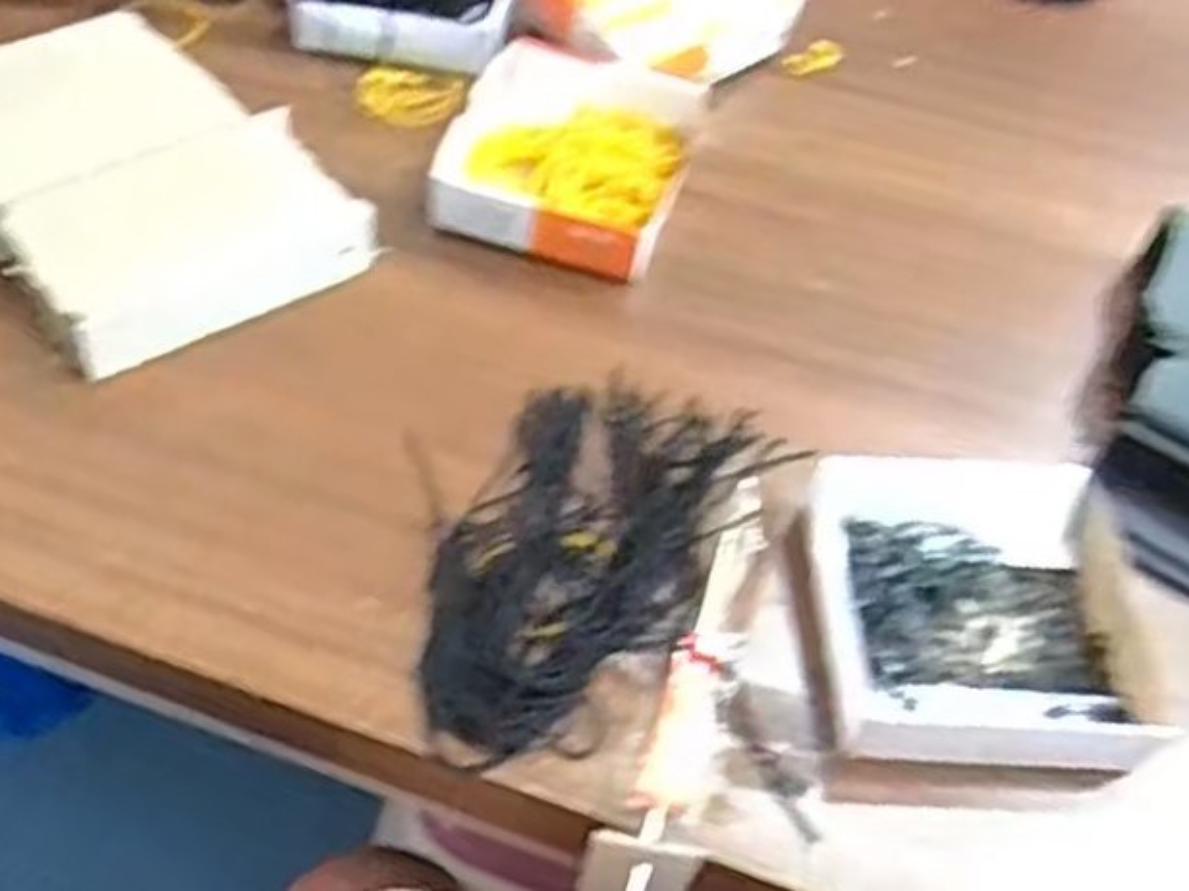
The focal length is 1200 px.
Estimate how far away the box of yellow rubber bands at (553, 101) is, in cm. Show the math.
Edge pixels: (450, 122), (680, 189)
Physical size ≈ 11.1 cm
Apparent size = √((680 - 450)² + (189 - 122)²) = 240 px
Depth = focal length × physical size / apparent size = 1200 × 11.1 / 240 = 55.5 cm
